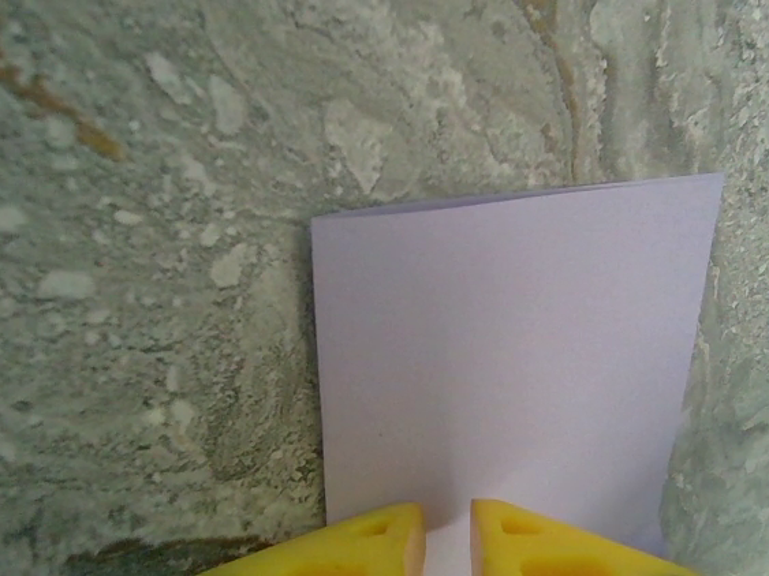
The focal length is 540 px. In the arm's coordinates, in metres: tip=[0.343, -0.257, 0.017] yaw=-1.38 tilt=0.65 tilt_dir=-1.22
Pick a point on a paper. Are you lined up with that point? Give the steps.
Paper: at (506, 337)
Spot straight below the gripper: (434, 524)
Offset right in the image ≈ 0.014 m
Offset up in the image ≈ 0.032 m
Image right, in the arm's axes = (cos(yaw), sin(yaw)) = (cos(-1.38), sin(-1.38)) = (0.190, -0.982)
Image up, in the arm's axes = (-sin(yaw), cos(yaw)) = (0.982, 0.190)
Move = offset right × image right + offset up × image up = 0.014 × (0.190, -0.982) + 0.032 × (0.982, 0.190) = (0.034, -0.008) m
New position = tip + move = (0.343, -0.257) + (0.034, -0.008) = (0.377, -0.265) m
Length of the move = √(0.034² + (-0.008)²) = 0.035 m
Lined up (within 0.02 m)? 0.035 ≥ 0.02, so no
